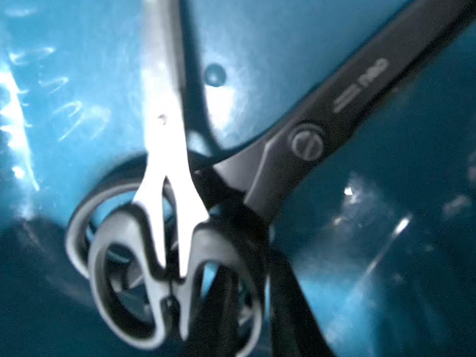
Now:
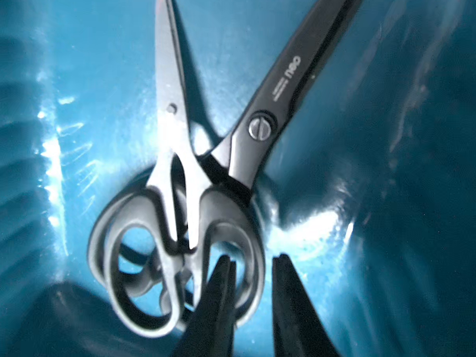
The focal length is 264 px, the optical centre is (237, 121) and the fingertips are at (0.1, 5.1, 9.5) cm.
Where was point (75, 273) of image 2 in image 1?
[48, 207]
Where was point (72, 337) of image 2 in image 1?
[49, 273]
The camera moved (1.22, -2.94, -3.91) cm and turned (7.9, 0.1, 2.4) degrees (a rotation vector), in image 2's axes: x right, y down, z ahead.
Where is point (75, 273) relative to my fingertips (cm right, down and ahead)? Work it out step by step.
In image 1: (48, 207)
Lens distortion: small
Without the rotation = (48, 207) rotated by (-7.9, -0.1, -2.4) degrees = (41, 258)
Disparity in x = 41 − 75 = -34 px
Pixels from centre = 41 − 237 = -196 px
Depth = (focal length × move right − pixels from centre × move ahead) / disparity = (264 × 1.22 − (-196) × (-3.91)) / (-34) = (322.08 − 766.36) / (-34) = -444.28 / (-34) = 13.1 cm
Right of the camera ≈ -8.1 cm
Down from the camera ≈ 7.0 cm
From the fingertips = (right, down, depth) − fingertips = (-8.1, 7.0, 13.1) − (0.1, 5.1, 9.5) = (-8.2, 1.9, 3.6) cm
Between the fingers? no
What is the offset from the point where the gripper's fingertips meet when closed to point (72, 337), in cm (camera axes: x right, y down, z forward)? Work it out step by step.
In image 1: (49, 273)
Lens distortion: small
Without the rotation = (49, 273) rotated by (-7.9, -0.1, -2.4) degrees = (38, 335)
Disparity in x = 38 − 72 = -34 px
Pixels from centre = 38 − 237 = -199 px
Depth = (focal length × move right − pixels from centre × move ahead) / disparity = (264 × 1.22 − (-199) × (-3.91)) / (-34) = (322.08 − 778.09) / (-34) = -456.01 / (-34) = 13.4 cm
Right of the camera ≈ -8.4 cm
Down from the camera ≈ 10.2 cm
From the fingertips = (right, down, depth) − fingertips = (-8.4, 10.2, 13.4) − (0.1, 5.1, 9.5) = (-8.5, 5.1, 3.9) cm
Between the fingers? no
